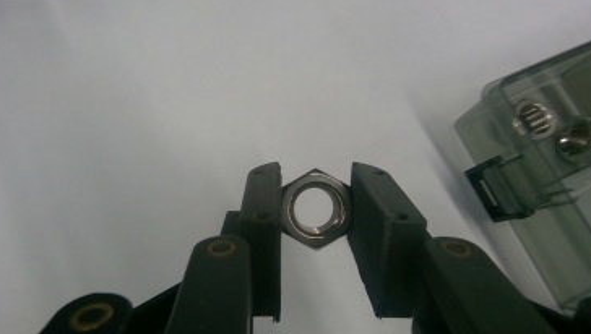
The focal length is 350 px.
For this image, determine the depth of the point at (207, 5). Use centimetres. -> 19.1 centimetres
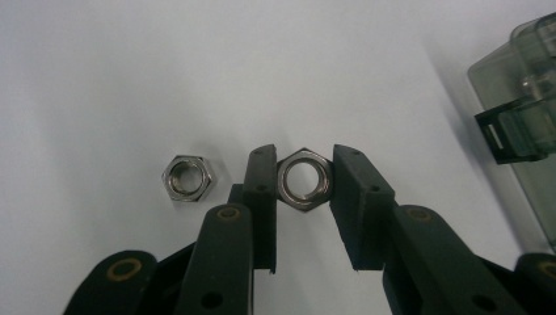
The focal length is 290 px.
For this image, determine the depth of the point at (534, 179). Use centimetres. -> 13.1 centimetres
